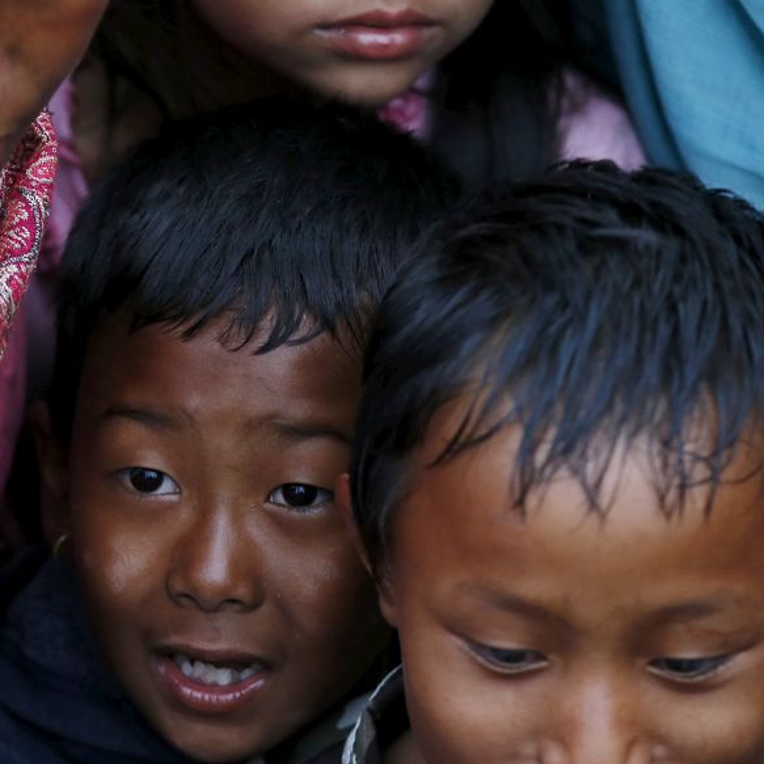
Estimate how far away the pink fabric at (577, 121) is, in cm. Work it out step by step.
Opposite edges: (380, 111), (642, 149)
True span ≈ 9.8 cm
Span in the image = √((642 - 380)² + (149 - 111)²) = 265 px
Focal length ≈ 5630 px
Distance = focal length · true span / span in the image = 5630 · 9.8 / 265 = 208.2 cm
